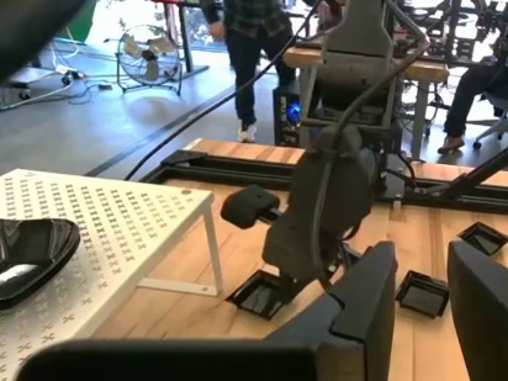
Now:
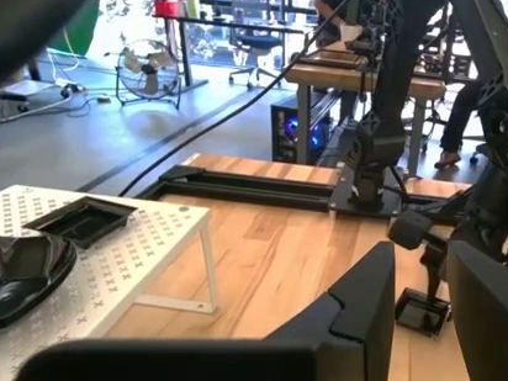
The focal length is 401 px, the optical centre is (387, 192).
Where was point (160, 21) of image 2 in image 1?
[160, 6]
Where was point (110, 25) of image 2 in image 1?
[109, 10]
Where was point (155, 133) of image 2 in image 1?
[158, 120]
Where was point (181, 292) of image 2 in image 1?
[185, 275]
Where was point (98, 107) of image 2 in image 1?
[99, 94]
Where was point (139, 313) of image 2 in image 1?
[144, 296]
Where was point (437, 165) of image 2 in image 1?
[440, 150]
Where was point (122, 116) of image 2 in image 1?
[124, 103]
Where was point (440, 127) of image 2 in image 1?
[444, 112]
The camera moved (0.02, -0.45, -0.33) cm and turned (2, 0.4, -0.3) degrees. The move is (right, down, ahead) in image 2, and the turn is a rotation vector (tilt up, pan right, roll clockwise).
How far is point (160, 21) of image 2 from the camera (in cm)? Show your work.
Match in image 1: (160, 6)
Lens distortion: small
With the camera's turn undone = (160, 6) rotated by (-2, -0.4, 0.3) degrees = (161, 21)
Shift in x = 161 - 160 = 1 px, too small to triangulate
Depth ~ 396.4 cm
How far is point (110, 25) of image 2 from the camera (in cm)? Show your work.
Match in image 1: (109, 10)
Lens distortion: small
With the camera's turn undone = (109, 10) rotated by (-2, -0.4, 0.3) degrees = (110, 24)
Shift in y = 24 - 25 = -1 px, too small to triangulate
Depth ~ 400.8 cm
